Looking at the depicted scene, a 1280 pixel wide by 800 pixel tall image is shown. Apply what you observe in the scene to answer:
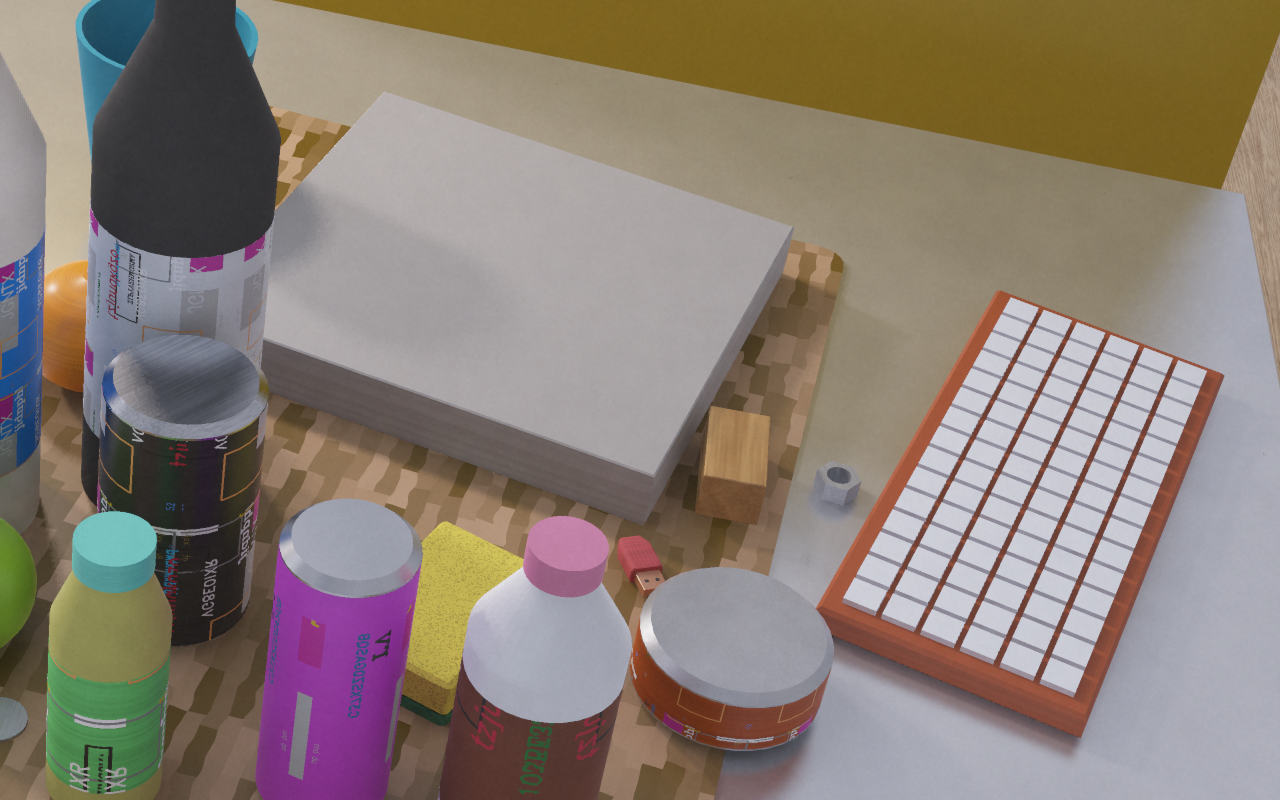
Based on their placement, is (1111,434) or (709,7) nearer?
(1111,434)

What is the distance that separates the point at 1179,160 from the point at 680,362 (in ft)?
1.729

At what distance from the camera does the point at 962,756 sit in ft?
3.454

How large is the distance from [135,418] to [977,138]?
77.7 centimetres

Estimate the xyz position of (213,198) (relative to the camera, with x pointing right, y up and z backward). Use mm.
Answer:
(-171, 81, -971)

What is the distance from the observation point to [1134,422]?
48.81 inches

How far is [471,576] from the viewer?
1050 mm

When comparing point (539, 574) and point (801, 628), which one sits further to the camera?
point (801, 628)

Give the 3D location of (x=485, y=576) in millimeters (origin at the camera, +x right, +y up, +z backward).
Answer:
(-67, -77, -1051)

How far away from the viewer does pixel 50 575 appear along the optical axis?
3.420ft

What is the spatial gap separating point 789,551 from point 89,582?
1.238ft

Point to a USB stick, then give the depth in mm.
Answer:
(640,563), 1099 mm

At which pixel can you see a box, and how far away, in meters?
(511, 302), 1.202 meters

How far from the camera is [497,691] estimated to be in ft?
2.934

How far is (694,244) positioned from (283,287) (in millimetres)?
223

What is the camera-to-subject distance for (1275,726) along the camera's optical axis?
3.615ft

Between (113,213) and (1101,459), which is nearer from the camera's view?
(113,213)

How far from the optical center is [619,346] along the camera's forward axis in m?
1.189

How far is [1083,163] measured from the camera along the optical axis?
1.471m
